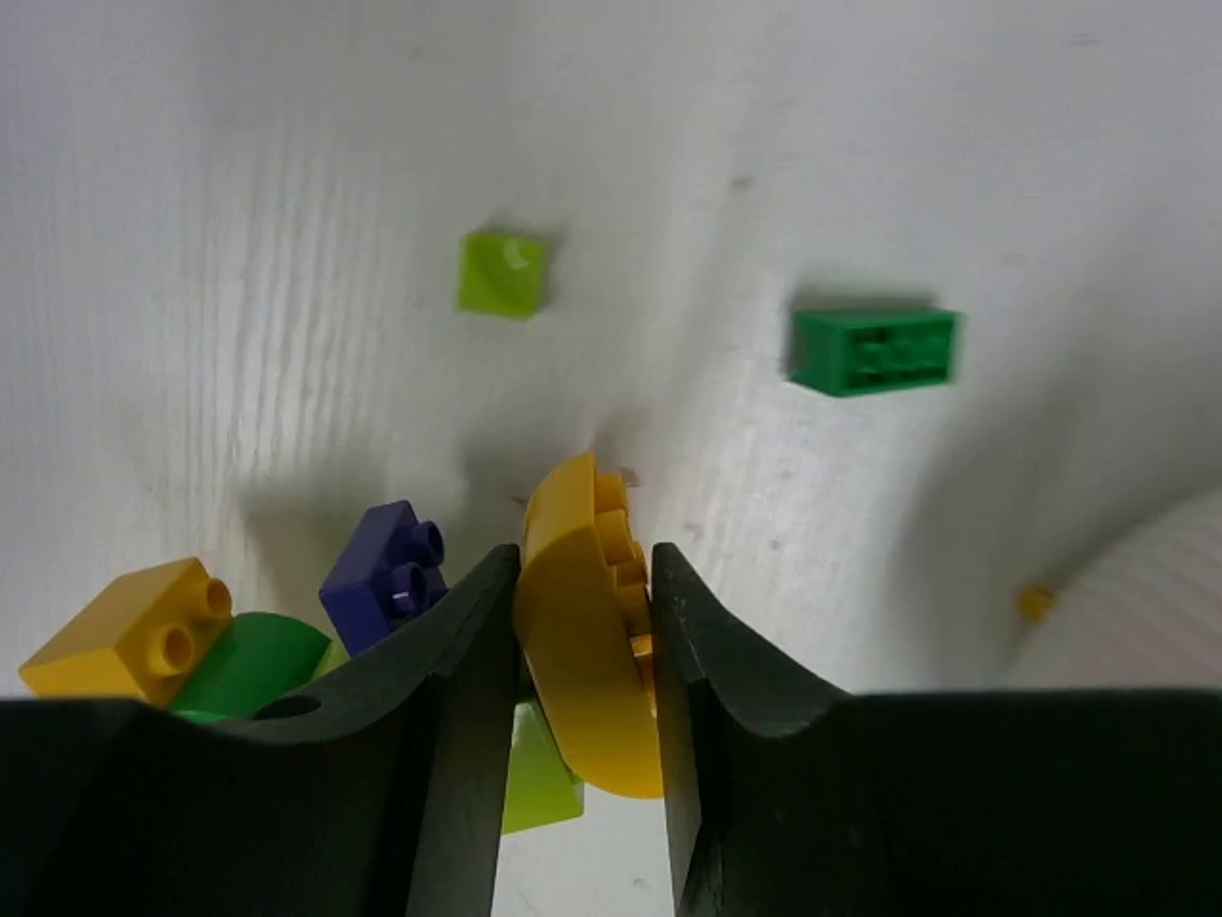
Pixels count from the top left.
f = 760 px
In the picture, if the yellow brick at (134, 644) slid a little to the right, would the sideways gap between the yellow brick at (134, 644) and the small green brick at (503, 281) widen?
no
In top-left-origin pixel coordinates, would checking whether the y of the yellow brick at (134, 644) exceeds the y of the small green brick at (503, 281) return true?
yes
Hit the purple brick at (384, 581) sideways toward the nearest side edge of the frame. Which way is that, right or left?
left
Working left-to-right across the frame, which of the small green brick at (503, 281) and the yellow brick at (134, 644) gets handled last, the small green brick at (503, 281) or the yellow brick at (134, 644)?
the small green brick
